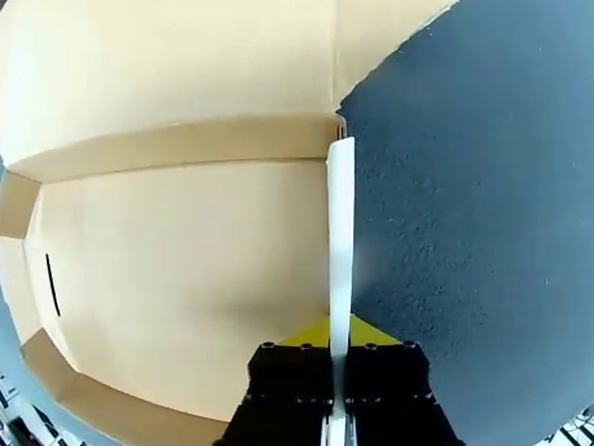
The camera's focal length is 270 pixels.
So is the spot at pixel column 165, row 313 further from the camera than 6cm, would you say? True or false? -> true
If I drew a straight line from the spot at pixel column 165, row 313 to the spot at pixel column 460, row 208, how long would it be, in centimetres? Digits only. -> 14.1
Quick one: depth of the spot at pixel column 249, row 295, in centimetres? Digits only. -> 10.7
How far from the camera would you say the spot at pixel column 298, row 166 is, in centimetres? Digits only. -> 9.9
Tell me the distance from the camera to the spot at pixel column 387, row 26. Use centimetres. Digits only. -> 8.7
How far is the spot at pixel column 460, row 208 from me, looking through this camera, in centimetres? Digits only. -> 9.9
Measure how far the spot at pixel column 219, row 204 and the spot at pixel column 298, row 166 are from each other. Use centimetres. Digits only. -> 3.4
